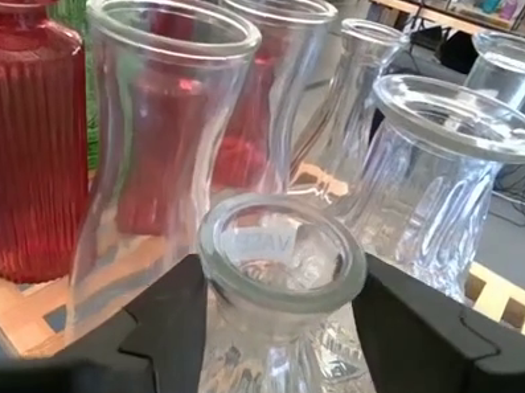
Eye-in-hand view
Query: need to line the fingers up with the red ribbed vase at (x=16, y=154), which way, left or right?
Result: left
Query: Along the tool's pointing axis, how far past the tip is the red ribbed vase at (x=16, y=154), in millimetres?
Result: 69 mm
